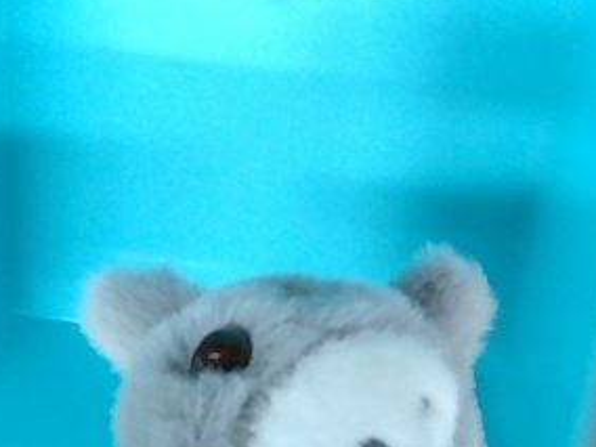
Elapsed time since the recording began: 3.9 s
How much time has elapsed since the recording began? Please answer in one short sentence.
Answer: The elapsed time is 3.9 s.
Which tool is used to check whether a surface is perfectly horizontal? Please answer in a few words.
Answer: A spirit level.
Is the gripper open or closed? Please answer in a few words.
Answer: Cannot tell; no gripper visible.
Between the grey hamster at <292, 441> and the spot at pixel <473, 160>, what's closest to the camera?
Answer: the grey hamster at <292, 441>
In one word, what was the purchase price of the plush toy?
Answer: Unknown
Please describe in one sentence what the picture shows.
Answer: The picture shows the upper part of a fuzzy grey and white plush animal with rounded ears and a dark brown eye, set against a bright blue background.
